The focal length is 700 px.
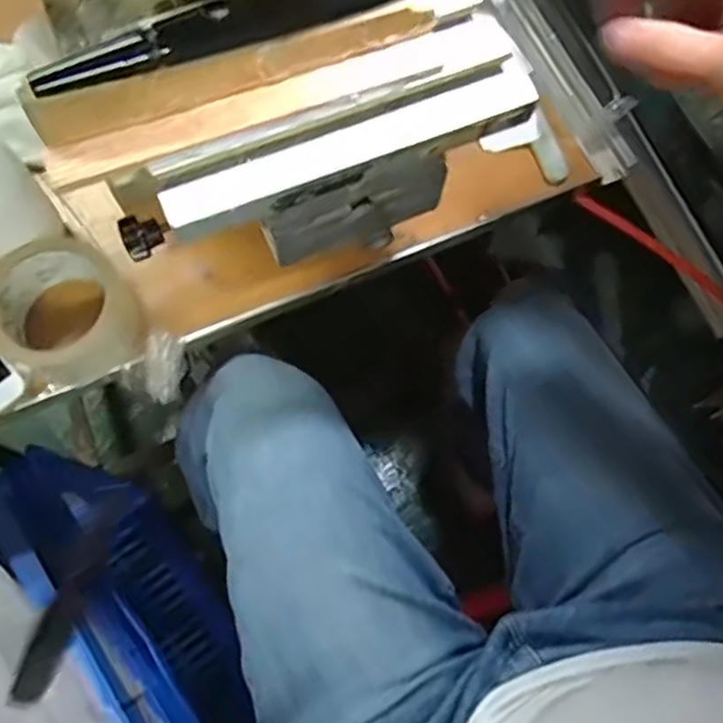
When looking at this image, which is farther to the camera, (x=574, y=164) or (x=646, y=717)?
(x=574, y=164)

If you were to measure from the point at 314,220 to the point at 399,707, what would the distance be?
0.326m

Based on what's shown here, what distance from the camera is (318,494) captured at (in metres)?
0.494

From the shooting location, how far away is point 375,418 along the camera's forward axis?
3.840 ft

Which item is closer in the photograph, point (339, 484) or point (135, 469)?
point (339, 484)

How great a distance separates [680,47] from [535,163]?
0.894ft

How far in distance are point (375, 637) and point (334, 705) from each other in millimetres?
50

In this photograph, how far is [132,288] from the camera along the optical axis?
21.07 inches

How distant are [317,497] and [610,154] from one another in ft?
1.242

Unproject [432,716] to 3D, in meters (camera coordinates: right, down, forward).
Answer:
(0.048, 0.241, 0.490)

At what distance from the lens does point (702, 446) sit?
4.007 ft

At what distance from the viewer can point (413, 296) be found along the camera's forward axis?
41.80 inches

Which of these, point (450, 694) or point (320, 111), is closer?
point (320, 111)

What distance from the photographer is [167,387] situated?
507 mm

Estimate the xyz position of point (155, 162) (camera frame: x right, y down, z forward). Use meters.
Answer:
(-0.098, -0.094, 0.327)

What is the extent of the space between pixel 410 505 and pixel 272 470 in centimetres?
70.6

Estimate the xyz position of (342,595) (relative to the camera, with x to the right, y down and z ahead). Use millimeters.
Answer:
(-13, 159, 486)

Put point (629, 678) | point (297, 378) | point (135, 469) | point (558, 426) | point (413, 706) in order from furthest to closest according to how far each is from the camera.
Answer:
point (135, 469)
point (558, 426)
point (297, 378)
point (413, 706)
point (629, 678)

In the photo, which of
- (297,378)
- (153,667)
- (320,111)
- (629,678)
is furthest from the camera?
(153,667)

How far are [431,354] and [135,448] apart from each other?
1.736ft

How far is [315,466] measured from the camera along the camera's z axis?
1.630 feet

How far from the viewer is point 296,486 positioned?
49.5 centimetres

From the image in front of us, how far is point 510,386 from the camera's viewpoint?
63.0cm
